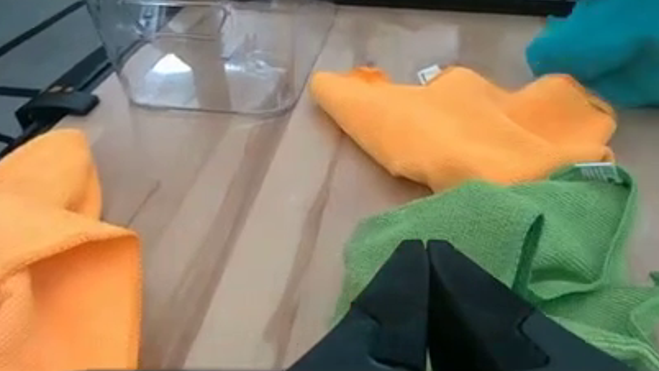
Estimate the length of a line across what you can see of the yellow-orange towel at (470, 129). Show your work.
True span ≈ 20.1 cm
Endpoints: (345, 129), (613, 129)
Span in the image = 613 - 345 = 268 px
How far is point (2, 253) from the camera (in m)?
0.229
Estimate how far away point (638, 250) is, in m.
0.320
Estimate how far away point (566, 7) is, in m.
0.609
